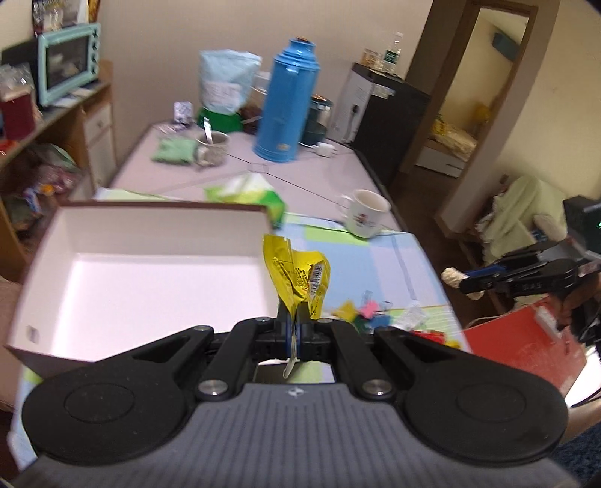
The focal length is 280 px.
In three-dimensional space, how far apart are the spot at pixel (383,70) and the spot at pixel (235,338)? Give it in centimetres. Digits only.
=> 133.7
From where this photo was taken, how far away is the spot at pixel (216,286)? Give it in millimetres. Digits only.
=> 430
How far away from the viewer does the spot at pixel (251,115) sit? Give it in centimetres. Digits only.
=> 83.8
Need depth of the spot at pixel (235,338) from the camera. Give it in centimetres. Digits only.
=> 8.7
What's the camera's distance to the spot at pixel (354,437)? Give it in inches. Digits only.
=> 1.7
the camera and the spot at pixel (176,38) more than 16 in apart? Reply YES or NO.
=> YES.
